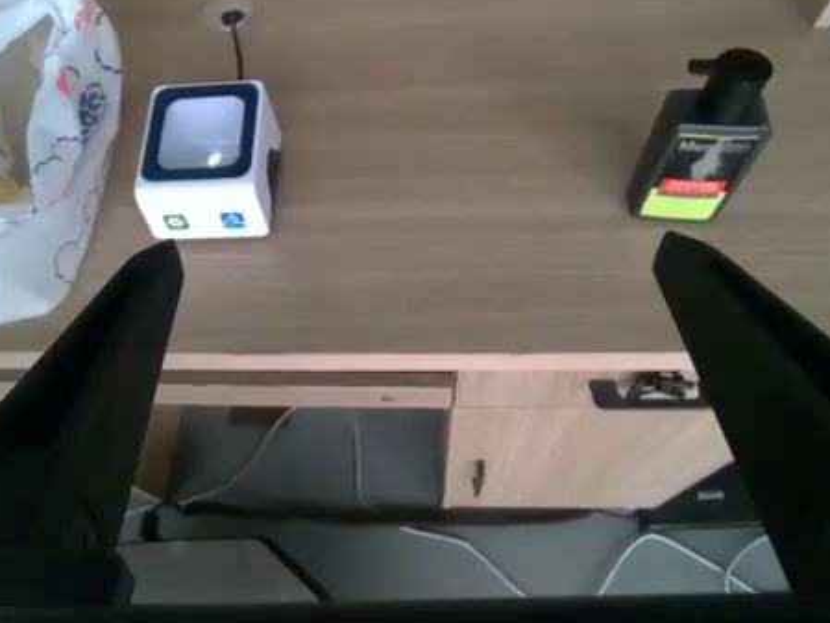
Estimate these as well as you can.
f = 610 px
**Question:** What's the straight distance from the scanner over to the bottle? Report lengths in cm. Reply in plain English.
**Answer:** Going straight from the scanner to the bottle covers 34.0 centimetres.

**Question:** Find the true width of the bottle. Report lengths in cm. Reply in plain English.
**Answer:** From the image, the width of the bottle is estimated at 6.9 centimetres.

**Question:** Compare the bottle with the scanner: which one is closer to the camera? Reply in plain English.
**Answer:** Between the bottle and the scanner, the one that comes first in depth is the bottle.

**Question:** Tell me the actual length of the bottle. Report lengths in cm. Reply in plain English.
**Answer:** From one end to the other, the bottle is roughly 12.9 centimetres.

